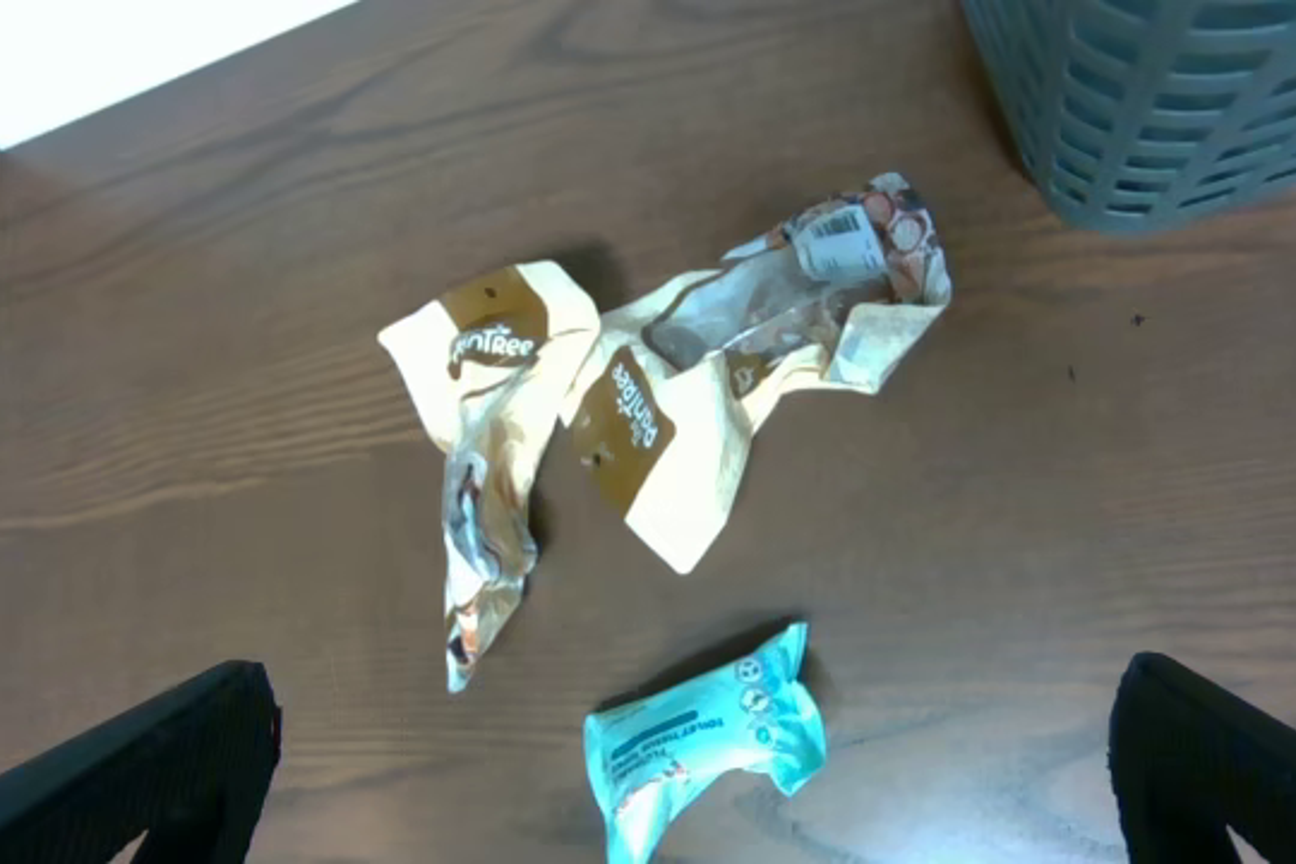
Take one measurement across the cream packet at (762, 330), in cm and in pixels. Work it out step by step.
Real size ~ 22.1 cm
Edges: (600, 487), (910, 189)
Size in pixels = sqrt((910 - 600)**2 + (487 - 189)**2) = 430 px
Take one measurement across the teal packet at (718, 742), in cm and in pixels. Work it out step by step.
Real size ~ 11.1 cm
Edges: (596, 798), (812, 700)
Size in pixels = sqrt((812 - 596)**2 + (798 - 700)**2) = 237 px
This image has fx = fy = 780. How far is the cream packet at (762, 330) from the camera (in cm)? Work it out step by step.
Depth = focal length * real size / size in pixels = 780 * 22.1 / 430 = 40.1 cm
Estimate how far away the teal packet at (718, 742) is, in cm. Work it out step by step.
Depth = focal length * real size / size in pixels = 780 * 11.1 / 237 = 36.5 cm
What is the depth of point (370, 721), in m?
0.45
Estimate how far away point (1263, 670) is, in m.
0.32
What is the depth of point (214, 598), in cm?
50.3
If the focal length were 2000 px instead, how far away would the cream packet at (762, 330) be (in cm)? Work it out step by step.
Depth = focal length * real size / size in pixels = 2000 * 22.1 / 430 = 102.8 cm
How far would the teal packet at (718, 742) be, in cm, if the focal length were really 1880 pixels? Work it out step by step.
Depth = focal length * real size / size in pixels = 1880 * 11.1 / 237 = 88.1 cm
